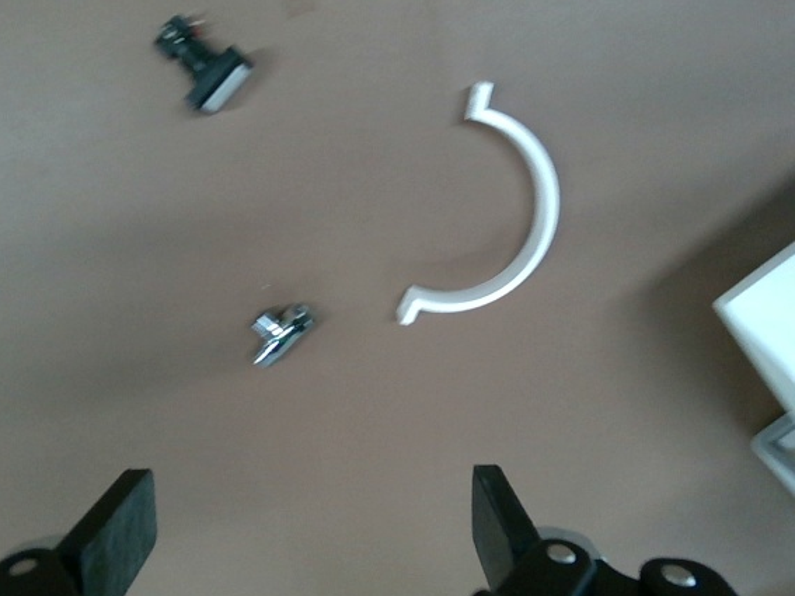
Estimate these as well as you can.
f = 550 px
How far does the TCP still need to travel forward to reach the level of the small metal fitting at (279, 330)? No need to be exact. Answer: 28 centimeters
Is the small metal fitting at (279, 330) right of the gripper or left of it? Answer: Left
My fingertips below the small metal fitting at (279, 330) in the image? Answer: Yes
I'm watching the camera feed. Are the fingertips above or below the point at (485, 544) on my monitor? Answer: Above
